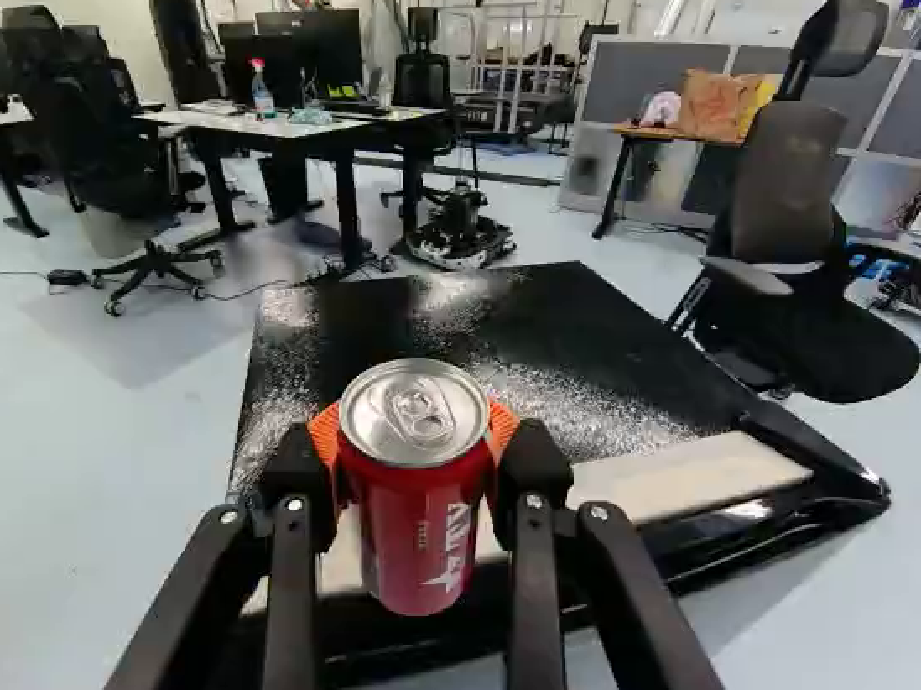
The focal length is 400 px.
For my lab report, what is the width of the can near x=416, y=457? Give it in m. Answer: 0.048 meters
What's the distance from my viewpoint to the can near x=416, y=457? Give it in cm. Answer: 13.1 centimeters
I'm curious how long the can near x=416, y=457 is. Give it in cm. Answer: 11.6 centimeters
